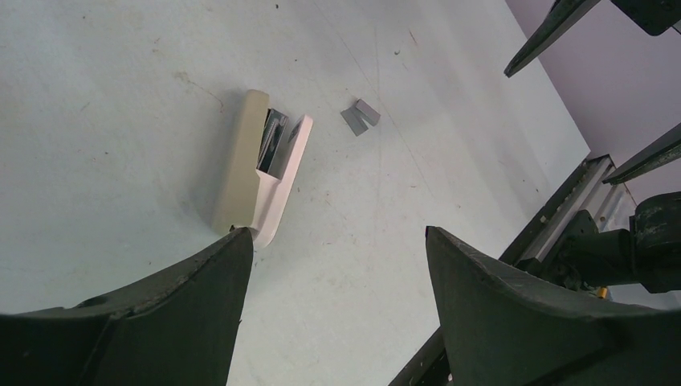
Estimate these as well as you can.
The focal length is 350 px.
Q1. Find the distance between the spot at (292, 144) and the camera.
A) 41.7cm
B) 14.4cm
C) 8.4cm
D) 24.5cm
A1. D

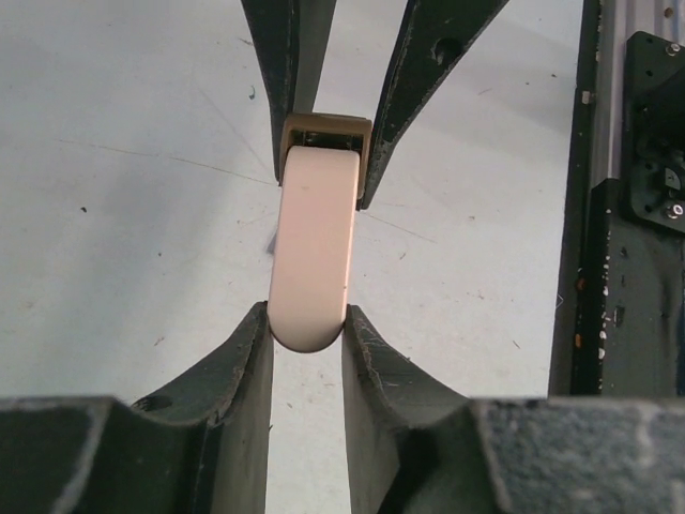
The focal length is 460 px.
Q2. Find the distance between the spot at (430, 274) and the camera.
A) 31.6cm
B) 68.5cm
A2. A

